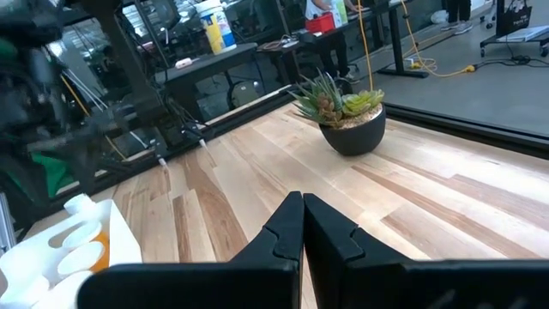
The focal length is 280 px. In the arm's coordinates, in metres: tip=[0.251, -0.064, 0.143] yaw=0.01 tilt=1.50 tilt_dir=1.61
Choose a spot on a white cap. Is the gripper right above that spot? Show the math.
White cap: pixel (79, 261)
Going straight down, the gripper lands: below the image
Error right in the image ≈ -0.265 m
Error up in the image ≈ 0.125 m
Image right, in the arm's axes = (cos(yaw), sin(yaw)) = (cos(0.01), sin(0.01)) = (1.000, 0.010)
Image up, in the arm's axes = (-sin(yaw), cos(yaw)) = (-0.010, 1.000)
Move = error right * image right + error up * image up = -0.265 * (1.000, 0.010) + 0.125 * (-0.010, 1.000) = (-0.266, 0.122) m
New position = tip + move = (0.251, -0.064) + (-0.266, 0.122) = (-0.015, 0.058) m
Length of the move = sqrt((-0.266)^2 + 0.122^2) = 0.293 m
Lined up (within 0.02 m)? 0.293 >= 0.02, so no
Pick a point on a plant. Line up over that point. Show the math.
Plant: pixel (328, 108)
Going straight down, the gripper lands: below the image
Error right in the image ≈ 0.042 m
Error up in the image ≈ 0.304 m
Image right, in the arm's axes = (cos(yaw), sin(yaw)) = (cos(0.01), sin(0.01)) = (1.000, 0.010)
Image up, in the arm's axes = (-sin(yaw), cos(yaw)) = (-0.010, 1.000)
Move = error right * image right + error up * image up = 0.042 * (1.000, 0.010) + 0.304 * (-0.010, 1.000) = (0.039, 0.304) m
New position = tip + move = (0.251, -0.064) + (0.039, 0.304) = (0.290, 0.240) m
Length of the move = sqrt(0.039^2 + 0.304^2) = 0.306 m
Already lined up (within 0.02 m)? 0.306 >= 0.02, so no
